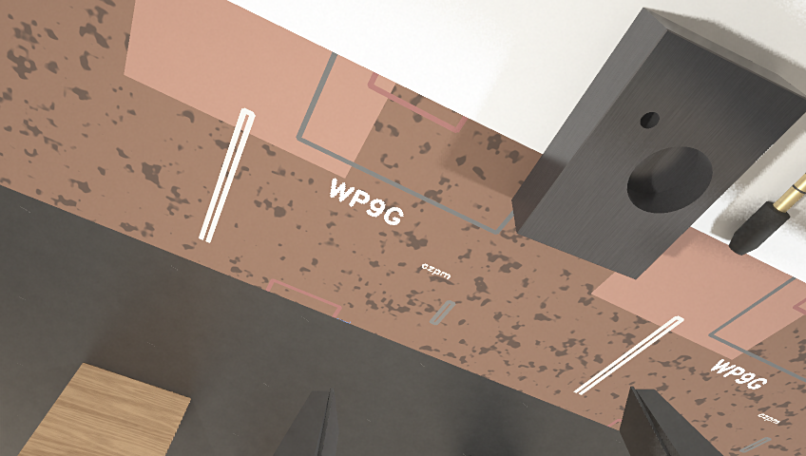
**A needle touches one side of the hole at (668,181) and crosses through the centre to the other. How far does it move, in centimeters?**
3

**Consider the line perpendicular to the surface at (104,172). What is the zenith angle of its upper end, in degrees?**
0

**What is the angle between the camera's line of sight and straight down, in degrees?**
38

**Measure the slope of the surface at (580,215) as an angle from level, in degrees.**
0

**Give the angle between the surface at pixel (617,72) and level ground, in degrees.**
90

